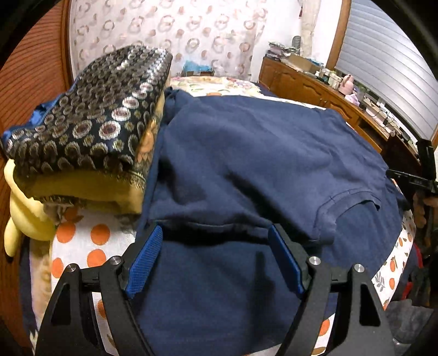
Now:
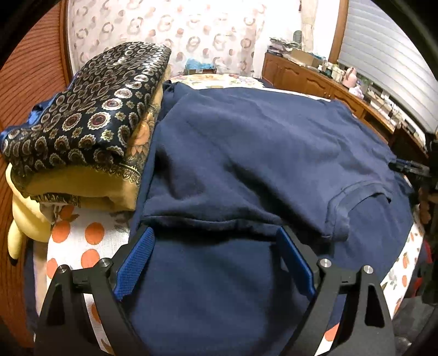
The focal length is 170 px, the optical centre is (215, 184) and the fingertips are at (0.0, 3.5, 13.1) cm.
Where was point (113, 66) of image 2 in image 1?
[117, 70]
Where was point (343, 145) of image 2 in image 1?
[334, 154]
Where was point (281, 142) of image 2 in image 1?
[275, 152]
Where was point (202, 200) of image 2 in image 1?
[203, 206]
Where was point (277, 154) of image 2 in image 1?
[271, 163]
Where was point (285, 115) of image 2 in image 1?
[280, 125]
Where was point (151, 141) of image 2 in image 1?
[155, 148]
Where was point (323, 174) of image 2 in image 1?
[313, 183]
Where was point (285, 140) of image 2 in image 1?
[279, 150]
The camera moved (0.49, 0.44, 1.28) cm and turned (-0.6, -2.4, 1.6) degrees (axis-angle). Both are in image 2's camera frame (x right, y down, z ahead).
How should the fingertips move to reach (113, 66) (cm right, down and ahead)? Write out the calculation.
Match in image 1: (117, 70)
Lens distortion: too large to triangulate
Depth ≈ 15.5 cm
Right of the camera ≈ -13.7 cm
Down from the camera ≈ -15.9 cm
From the fingertips = (right, down, depth) - fingertips = (-13.7, -15.9, 15.5) - (0.0, 3.5, 13.1) = (-13.7, -19.4, 2.4) cm
Between the fingers? no
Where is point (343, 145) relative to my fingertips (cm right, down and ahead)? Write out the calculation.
Match in image 1: (334, 154)
Lens distortion: too large to triangulate
Depth ≈ 18.5 cm
Right of the camera ≈ 18.1 cm
Down from the camera ≈ -5.6 cm
From the fingertips = (right, down, depth) - fingertips = (18.1, -5.6, 18.5) - (0.0, 3.5, 13.1) = (18.1, -9.1, 5.4) cm
Between the fingers? no
